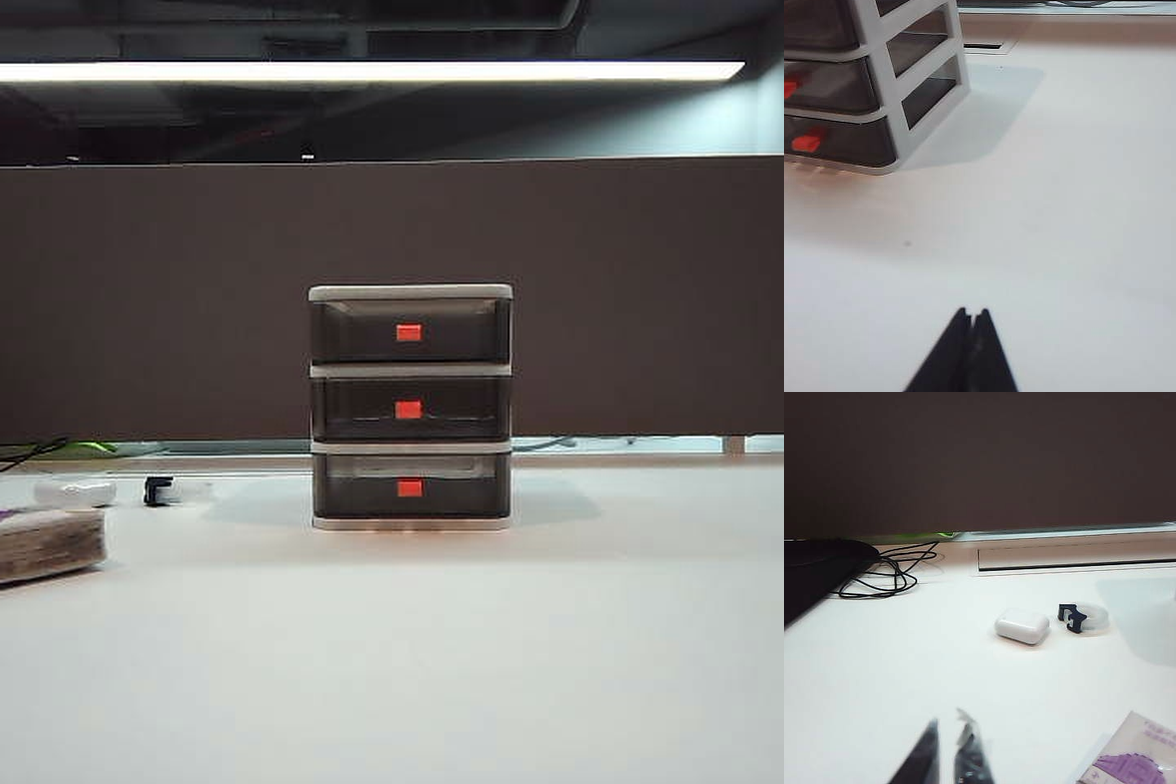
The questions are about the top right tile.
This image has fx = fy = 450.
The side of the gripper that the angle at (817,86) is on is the left.
